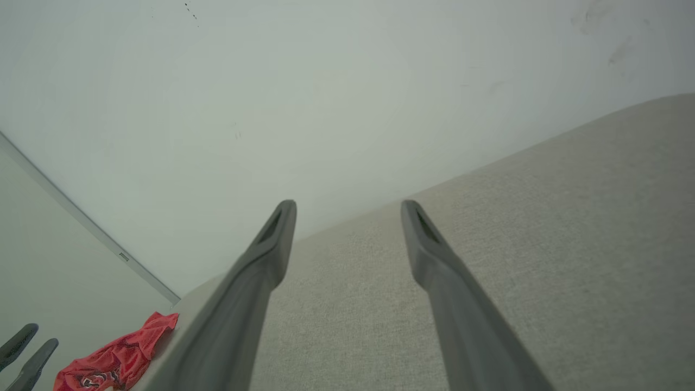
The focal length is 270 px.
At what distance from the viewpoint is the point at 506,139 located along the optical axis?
21.28 inches

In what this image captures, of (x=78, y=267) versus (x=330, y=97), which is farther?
(x=78, y=267)

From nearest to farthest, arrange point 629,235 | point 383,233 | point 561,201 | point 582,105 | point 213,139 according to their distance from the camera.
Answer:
1. point 629,235
2. point 561,201
3. point 383,233
4. point 582,105
5. point 213,139

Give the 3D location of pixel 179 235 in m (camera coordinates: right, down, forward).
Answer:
(-0.540, 0.139, 0.848)

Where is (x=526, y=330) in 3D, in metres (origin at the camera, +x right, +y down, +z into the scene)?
(0.137, 0.105, 0.196)

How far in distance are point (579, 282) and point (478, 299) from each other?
0.689 feet

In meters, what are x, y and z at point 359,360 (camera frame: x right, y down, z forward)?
(0.013, 0.160, 0.249)

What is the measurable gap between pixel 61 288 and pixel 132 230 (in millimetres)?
247

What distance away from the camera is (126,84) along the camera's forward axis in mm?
627

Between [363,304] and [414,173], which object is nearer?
[363,304]

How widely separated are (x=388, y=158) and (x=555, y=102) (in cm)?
33.7

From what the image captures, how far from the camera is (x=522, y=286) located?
8.80 inches

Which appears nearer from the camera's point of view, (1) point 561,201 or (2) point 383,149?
(1) point 561,201

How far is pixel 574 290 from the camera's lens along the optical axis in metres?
0.200

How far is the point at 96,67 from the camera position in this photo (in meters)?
0.616

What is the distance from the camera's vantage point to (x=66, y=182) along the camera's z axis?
832mm

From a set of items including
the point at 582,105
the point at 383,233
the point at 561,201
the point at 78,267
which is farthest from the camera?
the point at 78,267

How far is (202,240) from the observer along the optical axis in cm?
83.8

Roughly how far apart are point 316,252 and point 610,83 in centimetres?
61.7

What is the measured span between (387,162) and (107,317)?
1018mm

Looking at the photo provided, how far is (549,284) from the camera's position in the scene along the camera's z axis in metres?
0.213

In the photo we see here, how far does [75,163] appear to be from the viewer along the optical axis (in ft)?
2.565

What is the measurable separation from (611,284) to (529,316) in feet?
0.210
